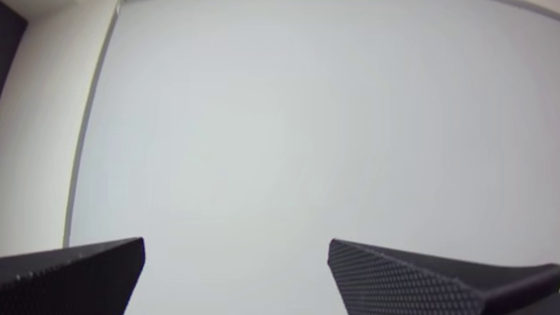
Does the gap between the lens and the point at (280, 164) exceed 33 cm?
Yes.
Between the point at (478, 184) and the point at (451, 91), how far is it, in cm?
22.4
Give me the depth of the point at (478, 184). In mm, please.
603
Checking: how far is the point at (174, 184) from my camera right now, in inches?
27.1
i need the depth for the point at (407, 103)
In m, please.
0.670
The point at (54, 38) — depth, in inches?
36.7
